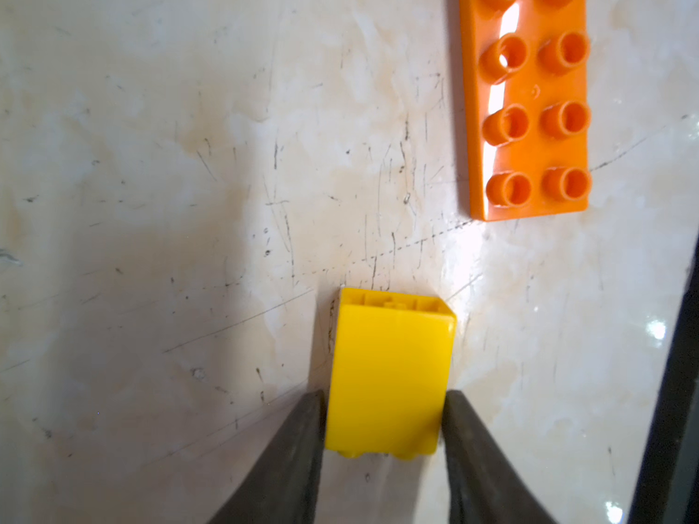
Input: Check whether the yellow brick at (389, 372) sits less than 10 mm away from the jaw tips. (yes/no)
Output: no
